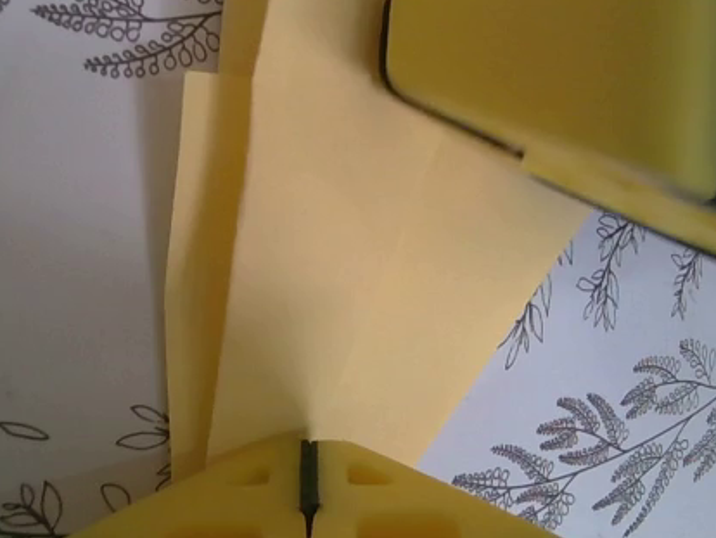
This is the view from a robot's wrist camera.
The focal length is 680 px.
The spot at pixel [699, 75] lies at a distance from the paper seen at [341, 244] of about 0.05 meters.
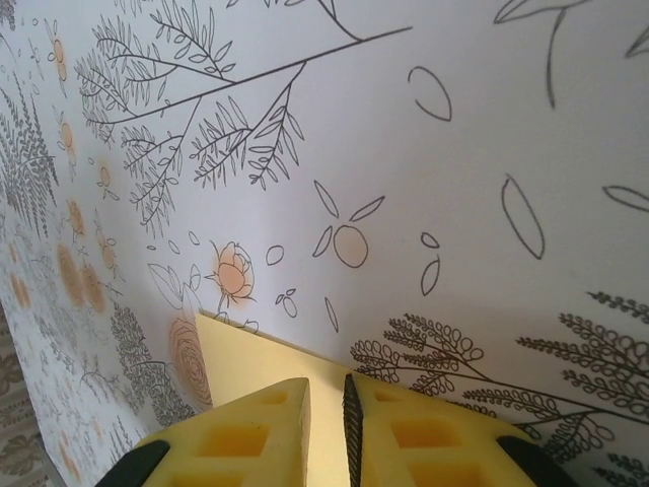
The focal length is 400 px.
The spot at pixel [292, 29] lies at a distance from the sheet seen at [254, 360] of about 0.09 meters.
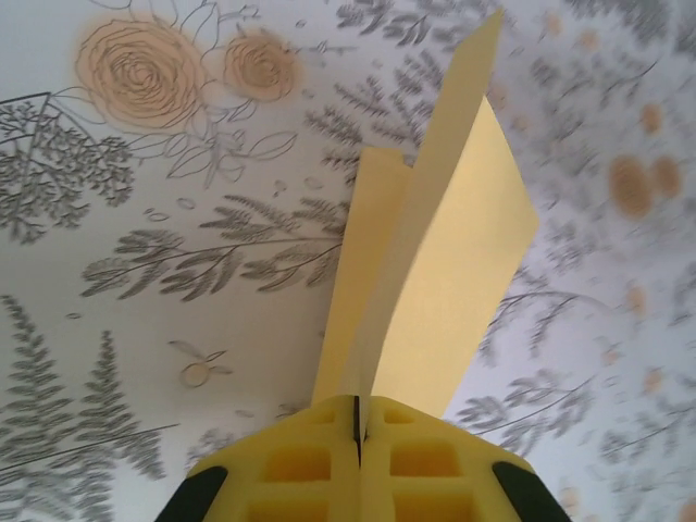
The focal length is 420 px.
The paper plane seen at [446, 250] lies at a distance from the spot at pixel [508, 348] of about 0.10 meters.
